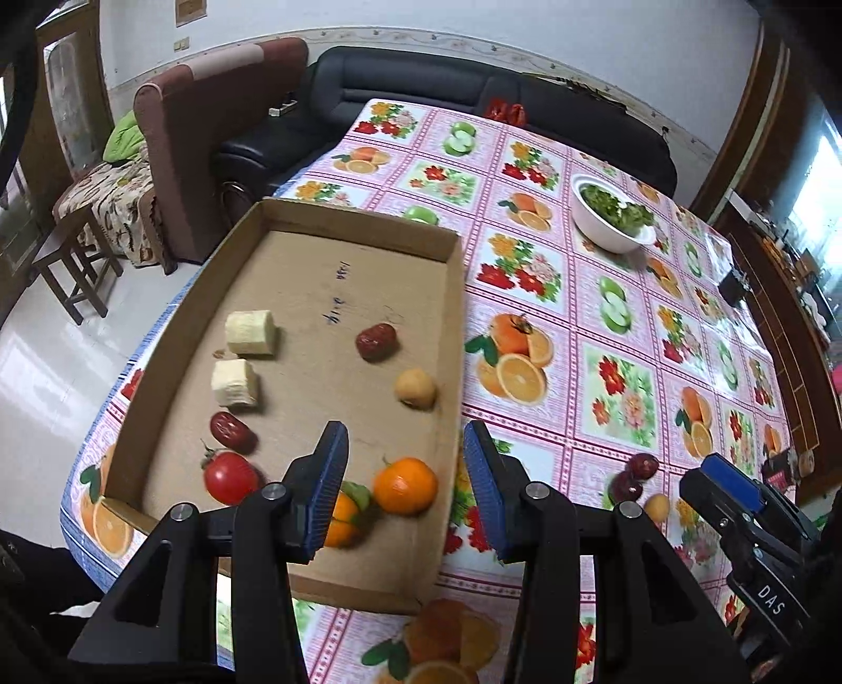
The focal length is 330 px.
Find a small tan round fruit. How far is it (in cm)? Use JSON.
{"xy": [416, 388], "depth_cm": 21.4}
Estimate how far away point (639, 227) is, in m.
0.359
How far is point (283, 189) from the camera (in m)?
0.372
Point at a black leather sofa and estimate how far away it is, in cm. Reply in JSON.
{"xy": [411, 84], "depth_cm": 110.4}
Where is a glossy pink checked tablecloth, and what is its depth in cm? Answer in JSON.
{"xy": [621, 327], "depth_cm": 30.6}
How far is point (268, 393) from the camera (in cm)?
21.5
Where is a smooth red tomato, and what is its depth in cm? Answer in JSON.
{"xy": [230, 476], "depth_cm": 15.5}
